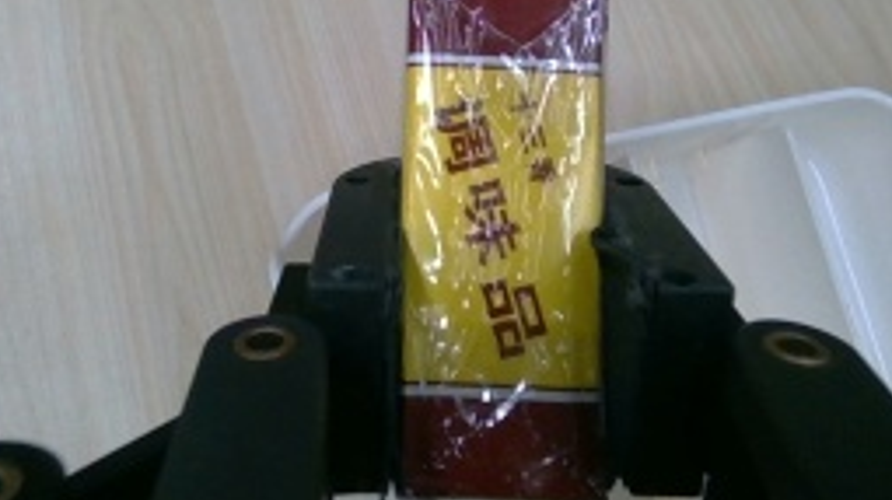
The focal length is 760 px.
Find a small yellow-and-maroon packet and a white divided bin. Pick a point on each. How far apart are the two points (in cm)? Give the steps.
Small yellow-and-maroon packet: at (505, 103), depth ≈ 9.0 cm
White divided bin: at (890, 222), depth ≈ 28.5 cm
Gap in the image plane ≈ 17.3 cm
Depth gap = 28.5 - 9.0 = 19.5 cm
Straight-line distance = √(gap in the image plane² + depth gap²) = √(17.3² + 19.5²) = 26.1 cm
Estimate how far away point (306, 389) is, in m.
0.065
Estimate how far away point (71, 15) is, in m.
0.284
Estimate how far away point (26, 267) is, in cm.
26.2
